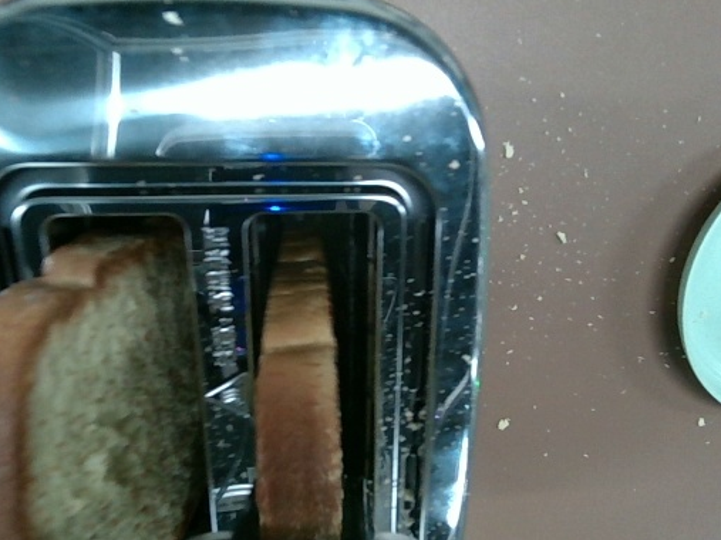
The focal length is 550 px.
### Which is closer to the camera if you compare pixel x=415, y=47 and the bread slice at x=302, y=438?
Pretty sure it's the bread slice at x=302, y=438.

### I'm trying to tell which is farther from the camera, pixel x=525, y=422 or pixel x=95, y=77.
The farther one is pixel x=525, y=422.

### Using depth, how far is the bread slice at x=302, y=438 from pixel x=83, y=287?
Around 65 mm.

### Is pixel x=83, y=287 at less than 53 mm from the camera? Return a boolean.
false

### Is it more than 300 mm from the camera to pixel x=425, y=144? Return a boolean.
false

### how far behind pixel x=347, y=122, depth-wise, is pixel x=549, y=47?
by 181 mm

### How long would a straight line from pixel x=549, y=47 to pixel x=425, y=144 be?
Straight line: 219 mm.

### Quick check: how far is pixel x=415, y=47 from pixel x=95, y=77?
About 78 mm.

